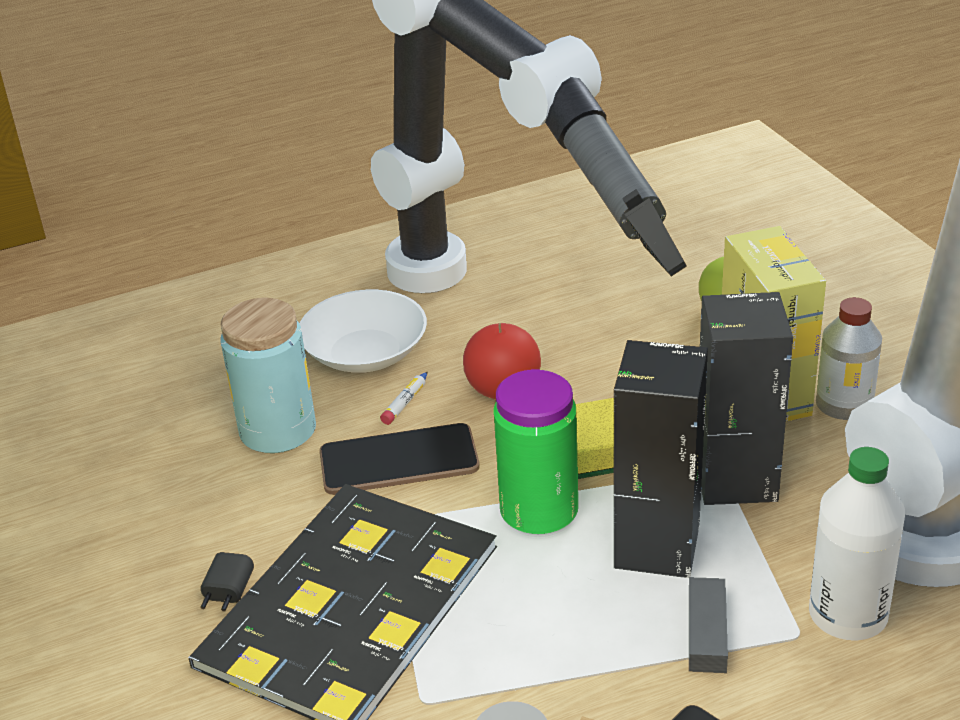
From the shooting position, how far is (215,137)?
3.753 metres

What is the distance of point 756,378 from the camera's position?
1268 mm

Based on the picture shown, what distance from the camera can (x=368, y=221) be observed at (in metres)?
3.375

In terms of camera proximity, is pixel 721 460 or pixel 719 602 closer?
pixel 719 602

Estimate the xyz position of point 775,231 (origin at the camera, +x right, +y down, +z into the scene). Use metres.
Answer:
(0.290, -0.126, 1.431)

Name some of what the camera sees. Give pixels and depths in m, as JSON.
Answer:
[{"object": "marker", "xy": [403, 399], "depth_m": 1.495}, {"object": "jar", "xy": [267, 375], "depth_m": 1.391}]

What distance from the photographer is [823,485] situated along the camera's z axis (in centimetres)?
137.4

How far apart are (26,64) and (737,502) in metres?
3.362

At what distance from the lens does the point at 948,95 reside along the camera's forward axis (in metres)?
3.715

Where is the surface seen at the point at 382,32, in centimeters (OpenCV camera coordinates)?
(-28.2, -94.7, 421.9)

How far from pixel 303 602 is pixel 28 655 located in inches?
9.45

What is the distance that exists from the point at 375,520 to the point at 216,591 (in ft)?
0.520

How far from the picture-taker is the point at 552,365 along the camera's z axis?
154.7 centimetres

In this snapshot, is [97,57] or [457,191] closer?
[457,191]

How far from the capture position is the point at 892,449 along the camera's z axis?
3.980ft

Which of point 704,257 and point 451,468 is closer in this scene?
point 451,468

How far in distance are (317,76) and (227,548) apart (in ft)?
9.295

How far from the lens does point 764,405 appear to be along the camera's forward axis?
1286mm
